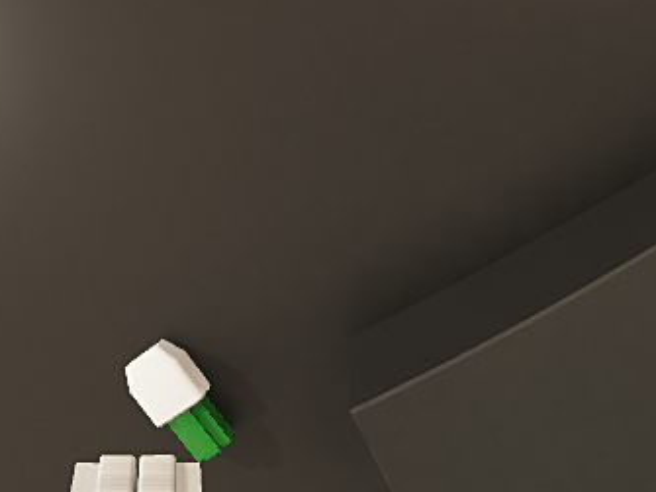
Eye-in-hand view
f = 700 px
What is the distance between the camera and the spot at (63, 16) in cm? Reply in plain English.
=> About 18.0 centimeters.
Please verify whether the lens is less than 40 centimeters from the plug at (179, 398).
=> yes
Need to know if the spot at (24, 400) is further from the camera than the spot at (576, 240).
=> yes
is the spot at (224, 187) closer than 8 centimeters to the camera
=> no
